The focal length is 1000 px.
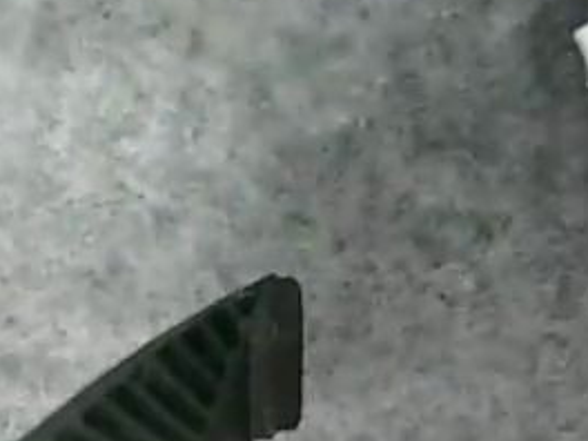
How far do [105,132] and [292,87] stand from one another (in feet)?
0.078

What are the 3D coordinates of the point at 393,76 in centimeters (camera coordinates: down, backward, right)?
(-1.8, -12.3, 1.2)

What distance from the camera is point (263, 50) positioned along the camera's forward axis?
0.403 ft

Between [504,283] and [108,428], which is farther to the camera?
[504,283]

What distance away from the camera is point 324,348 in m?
0.133

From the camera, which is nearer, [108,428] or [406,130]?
[108,428]

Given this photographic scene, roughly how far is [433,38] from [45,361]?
6.5 cm

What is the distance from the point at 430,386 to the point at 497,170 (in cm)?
3.1

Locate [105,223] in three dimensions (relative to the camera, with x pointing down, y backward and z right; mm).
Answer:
(0, -129, -24)

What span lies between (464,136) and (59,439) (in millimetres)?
60

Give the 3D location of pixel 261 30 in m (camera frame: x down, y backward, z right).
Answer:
(-0.023, -0.122, -0.004)

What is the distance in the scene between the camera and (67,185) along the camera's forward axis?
128 millimetres

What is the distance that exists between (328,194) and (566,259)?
0.033m

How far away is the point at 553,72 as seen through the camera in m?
0.123

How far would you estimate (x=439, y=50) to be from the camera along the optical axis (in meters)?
0.122

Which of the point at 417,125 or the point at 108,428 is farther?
the point at 417,125

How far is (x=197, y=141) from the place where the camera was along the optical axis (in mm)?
126

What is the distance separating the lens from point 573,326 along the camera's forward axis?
0.132 m

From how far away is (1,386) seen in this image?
0.443 feet

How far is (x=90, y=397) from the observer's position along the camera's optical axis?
4.03 inches

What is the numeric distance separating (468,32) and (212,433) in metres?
0.057
